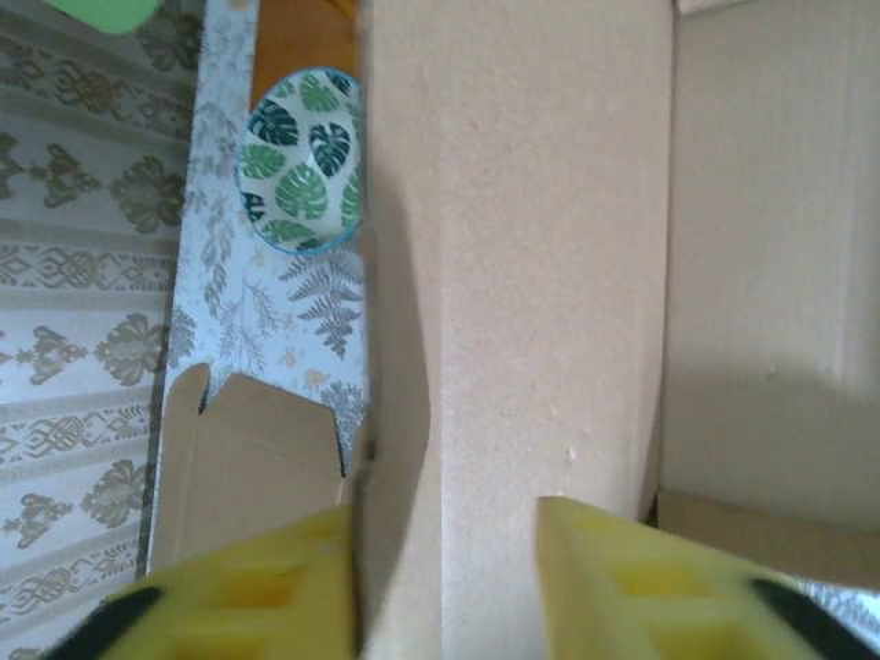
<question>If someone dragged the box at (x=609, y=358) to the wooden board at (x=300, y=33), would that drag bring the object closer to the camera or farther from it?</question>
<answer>Farther.</answer>
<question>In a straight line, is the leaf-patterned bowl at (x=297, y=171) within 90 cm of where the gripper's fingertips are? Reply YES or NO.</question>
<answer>YES.</answer>
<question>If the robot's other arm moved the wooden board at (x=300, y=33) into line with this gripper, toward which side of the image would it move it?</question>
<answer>Right.</answer>
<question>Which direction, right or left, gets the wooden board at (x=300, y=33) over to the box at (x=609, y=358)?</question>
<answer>Right.</answer>
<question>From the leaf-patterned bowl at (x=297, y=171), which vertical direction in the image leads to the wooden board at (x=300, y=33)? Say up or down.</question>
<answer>Up.</answer>
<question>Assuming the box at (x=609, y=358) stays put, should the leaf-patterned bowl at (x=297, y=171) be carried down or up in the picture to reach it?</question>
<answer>Down.</answer>
